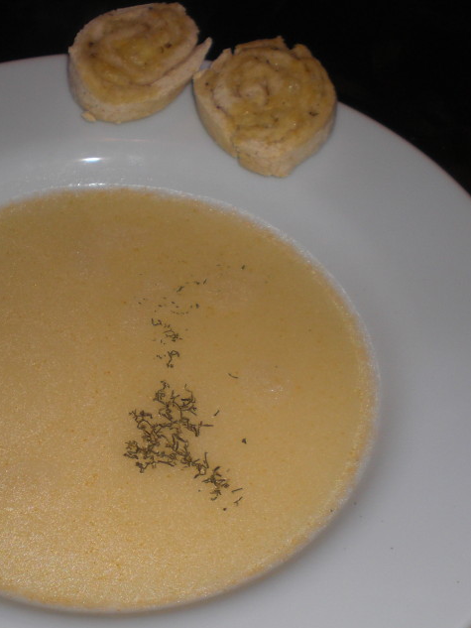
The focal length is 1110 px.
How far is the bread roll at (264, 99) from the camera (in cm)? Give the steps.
Endpoints: (224, 50), (312, 156)
Actual size ≈ 4.9 cm
Size in pixels = sqrt((312 - 224)^2 + (156 - 50)^2) = 138 px
Distance from the camera = focal length * actual size / size in pixels = 1110 * 4.9 / 138 = 39.4 cm
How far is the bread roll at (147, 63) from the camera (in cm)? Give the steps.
Endpoints: (68, 50), (209, 50)
Actual size ≈ 5.2 cm
Size in pixels = 209 - 68 = 141 px
Distance from the camera = focal length * actual size / size in pixels = 1110 * 5.2 / 141 = 40.9 cm
